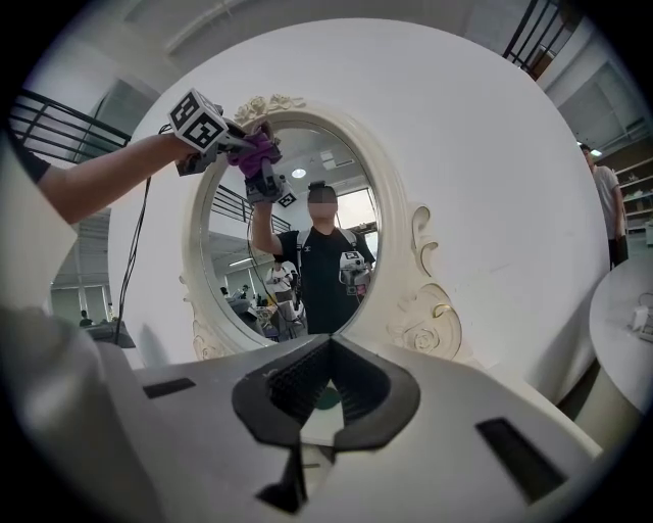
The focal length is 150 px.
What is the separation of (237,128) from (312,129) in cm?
17.9

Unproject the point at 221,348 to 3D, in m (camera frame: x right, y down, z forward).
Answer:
(-0.255, 0.212, 0.292)

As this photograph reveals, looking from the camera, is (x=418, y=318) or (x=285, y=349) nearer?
(x=285, y=349)

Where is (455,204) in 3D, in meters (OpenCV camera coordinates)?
(0.225, -0.098, 0.223)

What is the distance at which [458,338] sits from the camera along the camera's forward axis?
0.213 meters

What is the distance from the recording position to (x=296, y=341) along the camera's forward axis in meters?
0.092

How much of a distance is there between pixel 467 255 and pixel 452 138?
0.248 meters

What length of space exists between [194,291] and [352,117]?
0.537 m

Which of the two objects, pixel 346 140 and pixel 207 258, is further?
pixel 207 258

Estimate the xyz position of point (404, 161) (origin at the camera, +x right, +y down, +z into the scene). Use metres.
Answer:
(0.135, -0.176, 0.236)

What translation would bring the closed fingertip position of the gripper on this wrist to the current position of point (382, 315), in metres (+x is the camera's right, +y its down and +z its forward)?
(0.092, 0.038, 0.130)

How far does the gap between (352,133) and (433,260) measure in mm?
279

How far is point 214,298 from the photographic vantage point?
1.073 ft

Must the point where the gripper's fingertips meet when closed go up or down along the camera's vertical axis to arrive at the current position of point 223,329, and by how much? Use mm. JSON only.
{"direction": "down", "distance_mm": 108}

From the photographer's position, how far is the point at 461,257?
22.2cm

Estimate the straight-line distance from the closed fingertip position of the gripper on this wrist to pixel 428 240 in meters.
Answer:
0.225

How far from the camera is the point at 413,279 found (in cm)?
23.3

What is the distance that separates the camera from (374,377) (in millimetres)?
61

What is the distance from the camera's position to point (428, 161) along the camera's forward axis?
230mm

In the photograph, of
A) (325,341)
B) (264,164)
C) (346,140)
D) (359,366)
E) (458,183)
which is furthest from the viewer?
(264,164)

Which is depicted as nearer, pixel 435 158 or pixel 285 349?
pixel 285 349

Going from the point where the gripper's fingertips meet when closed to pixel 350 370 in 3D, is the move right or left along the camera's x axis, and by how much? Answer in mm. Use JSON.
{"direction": "right", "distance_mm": 19}

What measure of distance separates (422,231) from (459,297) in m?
0.137

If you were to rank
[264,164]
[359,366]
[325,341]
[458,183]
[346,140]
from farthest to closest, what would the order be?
[264,164]
[346,140]
[458,183]
[325,341]
[359,366]

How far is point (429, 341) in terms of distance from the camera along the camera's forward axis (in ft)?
0.690

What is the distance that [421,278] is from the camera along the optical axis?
0.761ft

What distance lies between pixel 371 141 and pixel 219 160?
1.313 ft
